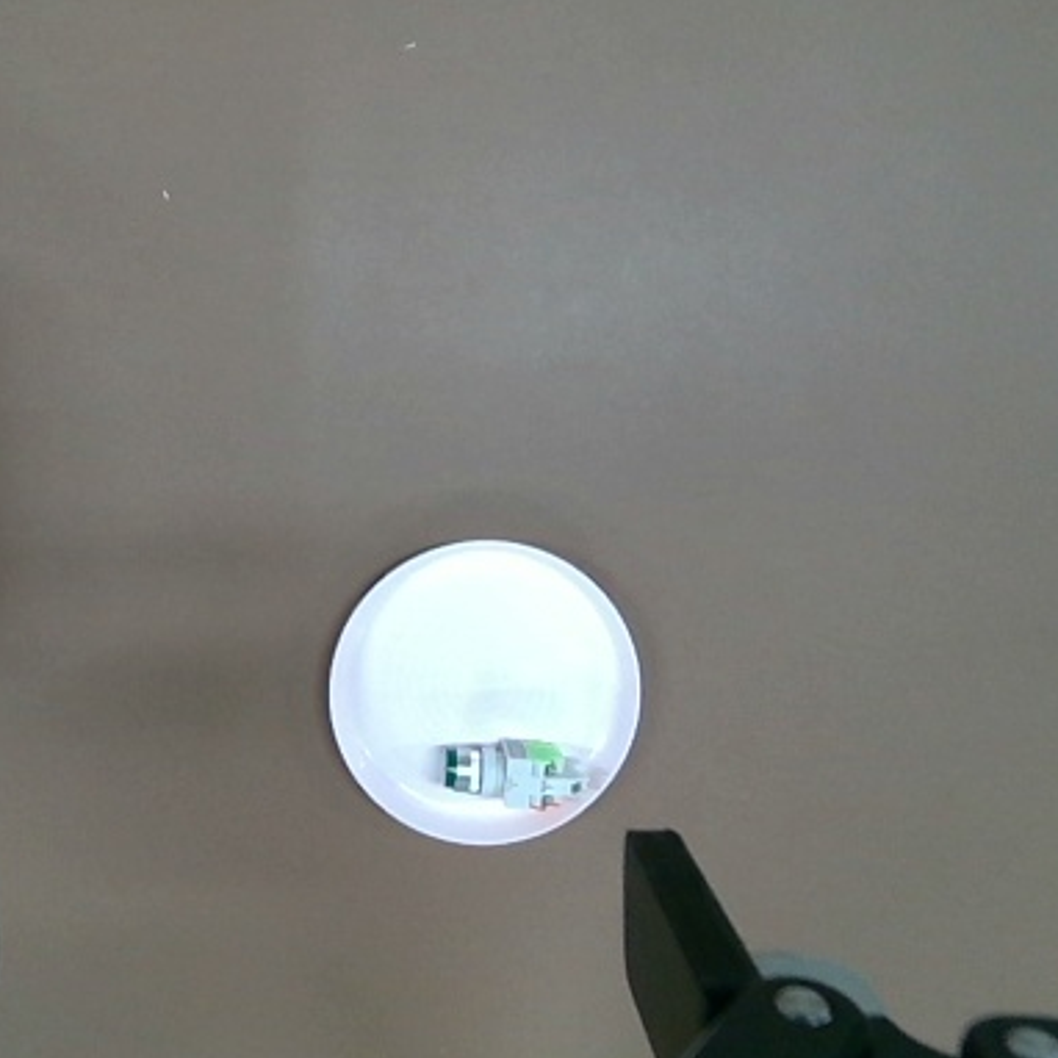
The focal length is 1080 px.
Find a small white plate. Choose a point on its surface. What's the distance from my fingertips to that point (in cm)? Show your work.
Where the fingertips would meet: pixel (309, 854), depth ≈ 16.4 cm
Small white plate: pixel (488, 641), depth ≈ 64.2 cm
Ahead = object depth - fingertip depth = 64.2 - 16.4 = 47.8 cm
Right of the fingertips ≈ 7.6 cm
Down from the fingertips ≈ 4.6 cm
Straight-line distance = sqrt(ahead^2 + right^2 + down^2) = sqrt(47.8^2 + 7.6^2 + 4.6^2) = 48.6 cm
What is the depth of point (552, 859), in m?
0.657
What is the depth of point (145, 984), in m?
0.664
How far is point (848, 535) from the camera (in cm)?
64.0
